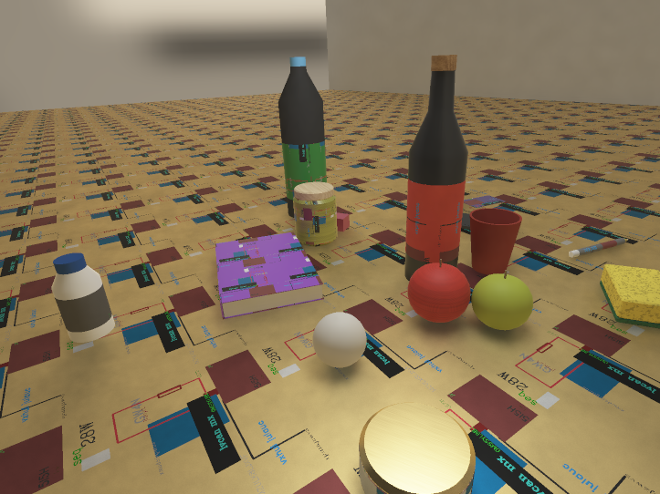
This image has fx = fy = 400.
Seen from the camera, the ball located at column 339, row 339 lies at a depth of 39.4 centimeters.
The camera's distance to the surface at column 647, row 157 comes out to 121.2 centimeters.
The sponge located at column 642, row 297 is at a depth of 45.8 centimeters.
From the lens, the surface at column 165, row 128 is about 228.9 centimeters away.
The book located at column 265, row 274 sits 56.9 centimeters from the camera.
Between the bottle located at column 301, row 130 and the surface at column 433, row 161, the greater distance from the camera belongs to the bottle located at column 301, row 130.
